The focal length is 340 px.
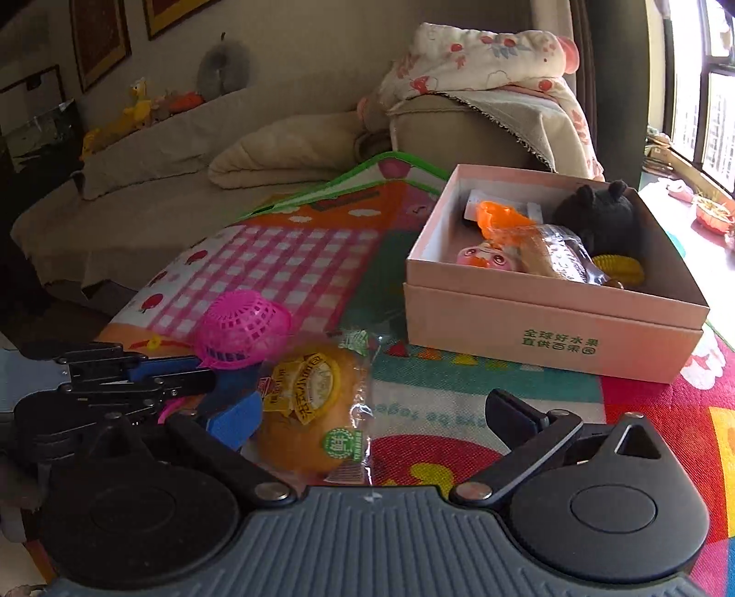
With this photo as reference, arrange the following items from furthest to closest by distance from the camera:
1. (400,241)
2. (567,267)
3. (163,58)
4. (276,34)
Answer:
(163,58) → (276,34) → (400,241) → (567,267)

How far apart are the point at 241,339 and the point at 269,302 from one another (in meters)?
0.040

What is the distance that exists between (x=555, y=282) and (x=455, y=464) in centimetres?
11.0

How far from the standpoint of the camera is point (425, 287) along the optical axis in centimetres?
19.7

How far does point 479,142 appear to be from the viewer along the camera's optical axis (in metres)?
0.386

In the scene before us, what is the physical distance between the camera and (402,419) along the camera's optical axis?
191mm

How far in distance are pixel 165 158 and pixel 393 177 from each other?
1399mm

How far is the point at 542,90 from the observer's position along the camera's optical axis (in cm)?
39.2

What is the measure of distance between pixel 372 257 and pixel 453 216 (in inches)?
3.46

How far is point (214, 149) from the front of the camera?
3.896 ft

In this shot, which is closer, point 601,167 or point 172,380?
point 172,380

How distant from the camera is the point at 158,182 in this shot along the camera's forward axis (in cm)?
123.4

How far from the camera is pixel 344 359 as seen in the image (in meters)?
0.189

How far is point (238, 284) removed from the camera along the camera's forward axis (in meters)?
0.321

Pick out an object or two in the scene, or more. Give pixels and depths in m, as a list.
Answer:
- pink box (551,331): 0.181 m
- black plush toy (602,216): 0.234 m
- wrapped bun (313,404): 0.167 m

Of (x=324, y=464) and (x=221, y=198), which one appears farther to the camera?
(x=221, y=198)

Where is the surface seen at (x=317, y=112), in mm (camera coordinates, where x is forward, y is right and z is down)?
(990, -184, -650)

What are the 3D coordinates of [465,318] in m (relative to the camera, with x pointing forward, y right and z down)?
(0.200, 0.055, 0.005)
